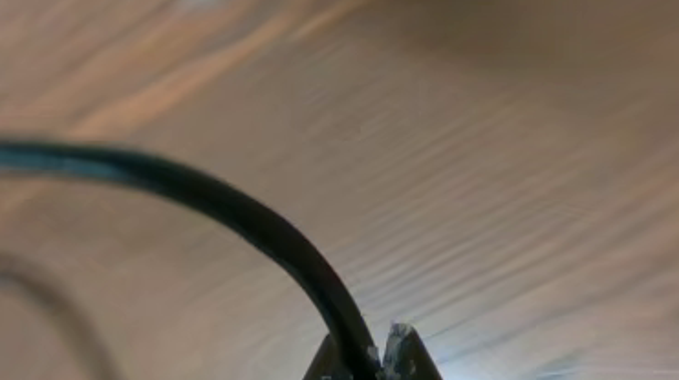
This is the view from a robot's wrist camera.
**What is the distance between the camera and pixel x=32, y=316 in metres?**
around 0.31 m

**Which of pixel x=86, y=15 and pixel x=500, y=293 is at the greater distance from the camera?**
pixel x=86, y=15

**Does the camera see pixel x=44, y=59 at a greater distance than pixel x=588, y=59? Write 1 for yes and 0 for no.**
1

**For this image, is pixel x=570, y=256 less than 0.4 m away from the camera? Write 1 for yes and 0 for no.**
1

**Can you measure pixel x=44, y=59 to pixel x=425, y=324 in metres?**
around 0.23 m

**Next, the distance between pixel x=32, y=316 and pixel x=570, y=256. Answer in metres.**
around 0.27 m

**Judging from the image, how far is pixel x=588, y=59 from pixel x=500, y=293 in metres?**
around 0.11 m

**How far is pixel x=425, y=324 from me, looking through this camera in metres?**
around 0.27 m

